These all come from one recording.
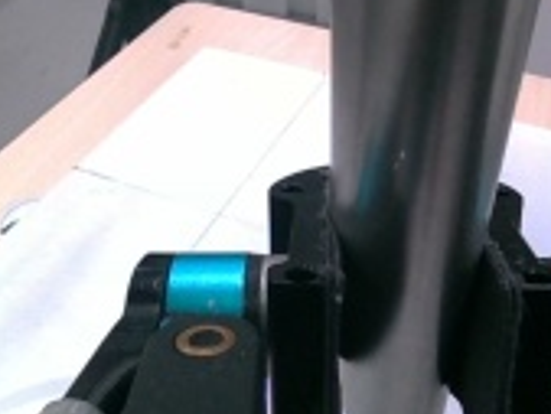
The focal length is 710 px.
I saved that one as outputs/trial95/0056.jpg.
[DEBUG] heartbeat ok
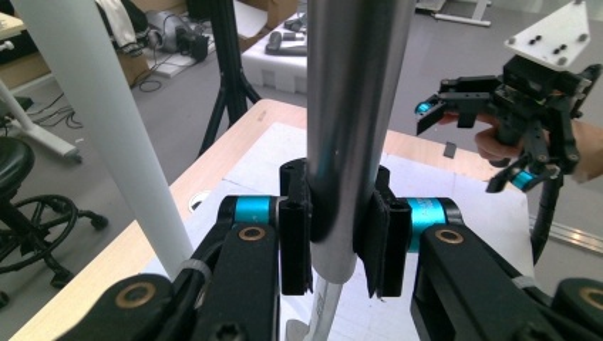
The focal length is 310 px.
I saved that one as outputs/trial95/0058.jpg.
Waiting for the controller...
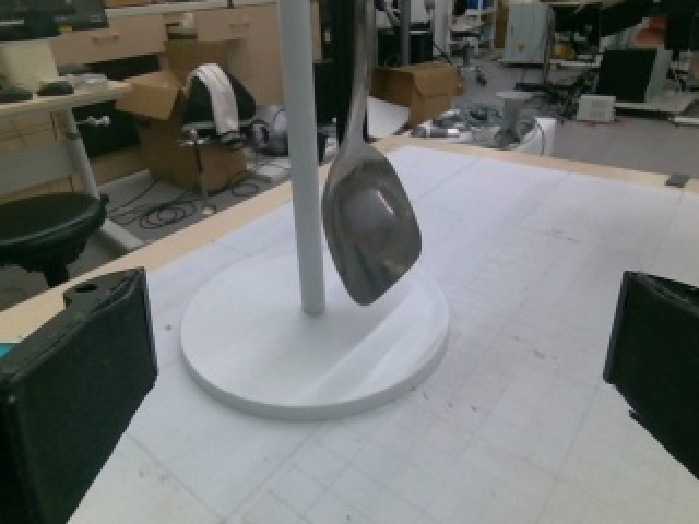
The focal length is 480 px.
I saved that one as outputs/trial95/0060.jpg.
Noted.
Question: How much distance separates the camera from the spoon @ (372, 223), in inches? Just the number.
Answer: 11.3

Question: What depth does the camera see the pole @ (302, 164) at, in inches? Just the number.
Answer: 12.3

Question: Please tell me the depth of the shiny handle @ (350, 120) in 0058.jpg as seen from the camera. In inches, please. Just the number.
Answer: 2.7

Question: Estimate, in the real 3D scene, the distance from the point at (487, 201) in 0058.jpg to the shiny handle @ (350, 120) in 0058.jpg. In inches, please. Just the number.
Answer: 22.1

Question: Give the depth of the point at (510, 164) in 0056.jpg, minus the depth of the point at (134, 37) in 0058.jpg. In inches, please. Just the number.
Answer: -49.5

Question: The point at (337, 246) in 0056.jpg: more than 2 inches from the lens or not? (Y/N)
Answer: Y

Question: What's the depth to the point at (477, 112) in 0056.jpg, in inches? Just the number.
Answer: 2.8

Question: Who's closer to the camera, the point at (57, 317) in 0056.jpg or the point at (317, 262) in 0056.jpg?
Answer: point at (317, 262) in 0056.jpg

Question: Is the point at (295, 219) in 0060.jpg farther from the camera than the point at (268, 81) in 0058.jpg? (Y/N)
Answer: N

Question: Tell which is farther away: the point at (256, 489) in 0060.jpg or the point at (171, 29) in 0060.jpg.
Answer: point at (171, 29) in 0060.jpg

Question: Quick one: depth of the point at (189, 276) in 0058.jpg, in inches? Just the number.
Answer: 2.5

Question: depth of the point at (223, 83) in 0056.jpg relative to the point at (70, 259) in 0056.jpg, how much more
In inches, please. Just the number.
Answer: 5.9

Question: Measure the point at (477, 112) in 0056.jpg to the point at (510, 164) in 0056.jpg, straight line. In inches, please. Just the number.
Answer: 19.9

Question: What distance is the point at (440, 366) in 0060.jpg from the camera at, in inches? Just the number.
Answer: 13.0

